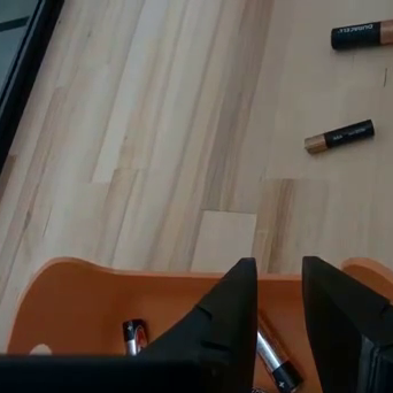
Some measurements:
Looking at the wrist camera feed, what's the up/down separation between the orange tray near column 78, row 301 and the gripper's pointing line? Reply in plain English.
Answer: 7.1 centimetres down in the wrist view.
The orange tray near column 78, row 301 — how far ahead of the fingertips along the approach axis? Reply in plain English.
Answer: Estimated 9.2 centimetres.
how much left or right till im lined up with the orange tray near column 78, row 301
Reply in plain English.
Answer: Around 10.7 centimetres to the left.
